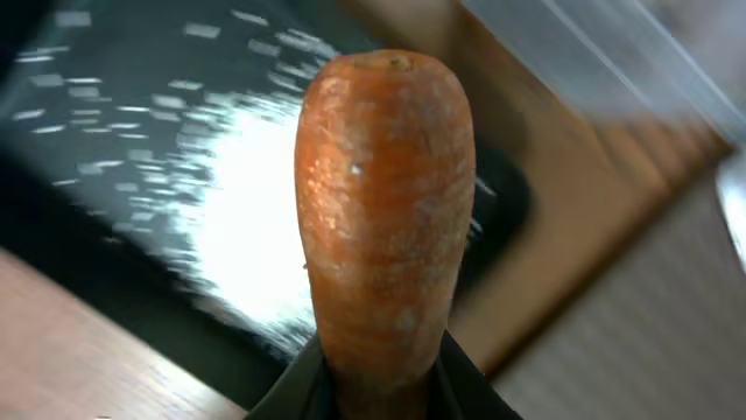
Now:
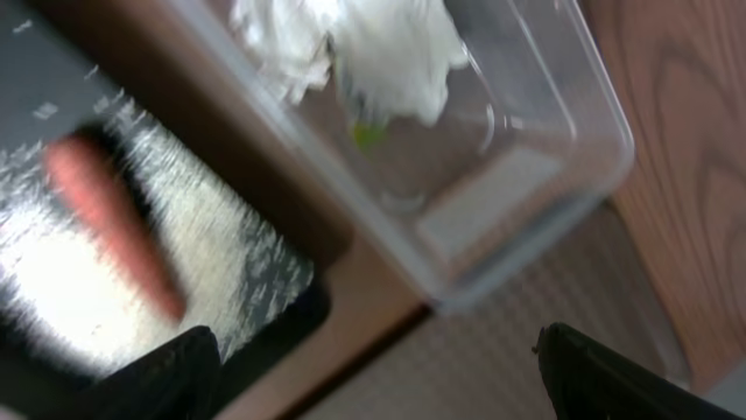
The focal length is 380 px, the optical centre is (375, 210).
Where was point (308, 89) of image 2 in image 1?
out of view
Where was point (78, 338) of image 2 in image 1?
[230, 307]
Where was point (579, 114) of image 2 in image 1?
out of view
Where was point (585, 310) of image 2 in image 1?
out of view
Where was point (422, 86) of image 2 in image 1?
out of view
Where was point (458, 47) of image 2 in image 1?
out of view
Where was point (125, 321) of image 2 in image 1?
[277, 283]
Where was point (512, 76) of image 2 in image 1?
out of view
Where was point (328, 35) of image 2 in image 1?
out of view
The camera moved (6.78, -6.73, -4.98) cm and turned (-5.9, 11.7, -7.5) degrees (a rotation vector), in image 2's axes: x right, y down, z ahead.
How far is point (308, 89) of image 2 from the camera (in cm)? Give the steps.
Same point in image 1: out of view, so can't triangulate
Depth by eye ≈ 24.8 cm
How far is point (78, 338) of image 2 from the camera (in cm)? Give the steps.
Same point in image 1: (230, 307)
Lens distortion: small
Without the rotation = (230, 307) rotated by (5.9, -11.7, 7.5) degrees = (126, 248)
Disparity in y = 248 − 338 = -90 px
Pixels from centre = 248 − 210 = 38 px
Depth = (focal length × move down − pixels from centre × move ahead) ÷ disparity = (380 × (-6.73) − 38 × (-4.98)) ÷ (-90) = (-2557.4 − (-189.24)) ÷ (-90) = -2368.16 ÷ (-90) = 26.3 cm
